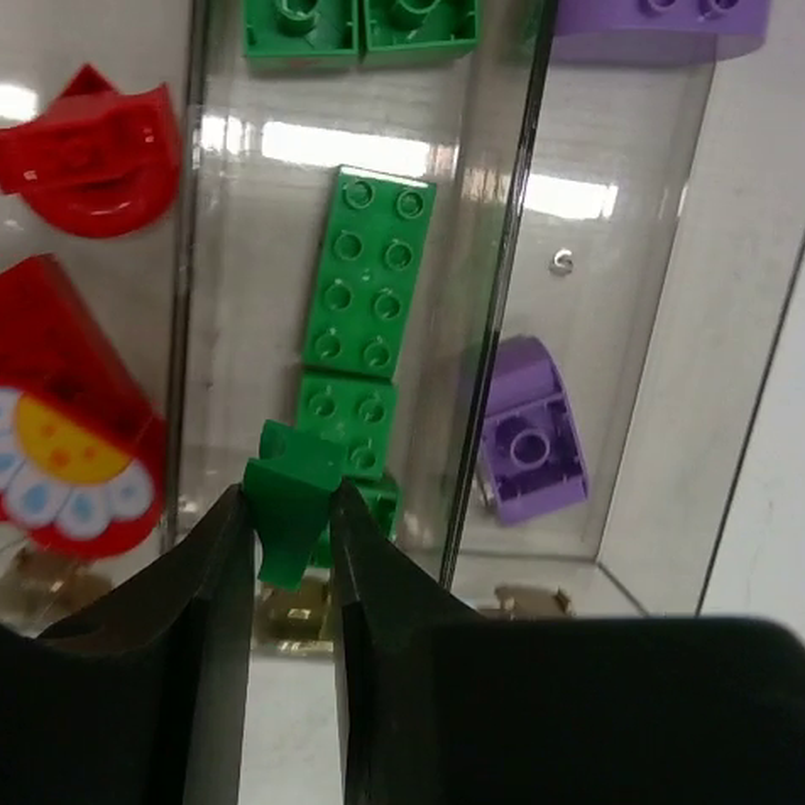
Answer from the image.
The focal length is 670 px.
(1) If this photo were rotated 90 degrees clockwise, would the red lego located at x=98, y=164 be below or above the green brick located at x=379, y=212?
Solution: above
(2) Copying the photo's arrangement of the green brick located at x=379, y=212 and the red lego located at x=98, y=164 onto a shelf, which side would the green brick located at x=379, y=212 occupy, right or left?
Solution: right
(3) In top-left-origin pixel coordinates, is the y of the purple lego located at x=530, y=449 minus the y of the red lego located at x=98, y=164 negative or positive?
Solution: positive
